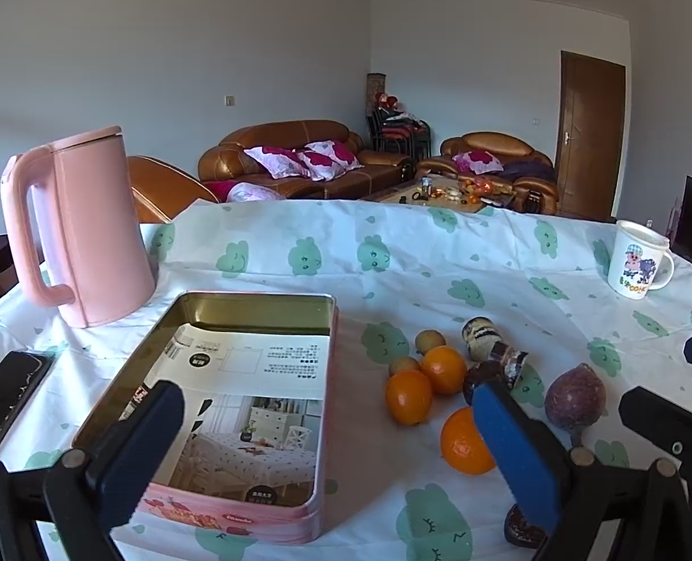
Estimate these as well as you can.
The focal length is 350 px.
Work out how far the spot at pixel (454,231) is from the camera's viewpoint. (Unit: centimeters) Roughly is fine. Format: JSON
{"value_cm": 48}
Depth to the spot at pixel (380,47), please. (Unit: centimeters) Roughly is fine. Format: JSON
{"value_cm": 403}
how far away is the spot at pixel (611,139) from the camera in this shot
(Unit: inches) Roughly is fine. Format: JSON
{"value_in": 123}
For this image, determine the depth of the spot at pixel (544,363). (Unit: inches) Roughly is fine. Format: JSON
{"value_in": 11}
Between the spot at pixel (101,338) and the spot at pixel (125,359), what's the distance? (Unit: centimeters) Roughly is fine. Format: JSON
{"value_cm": 6}
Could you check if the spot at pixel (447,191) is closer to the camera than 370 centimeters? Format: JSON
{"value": true}
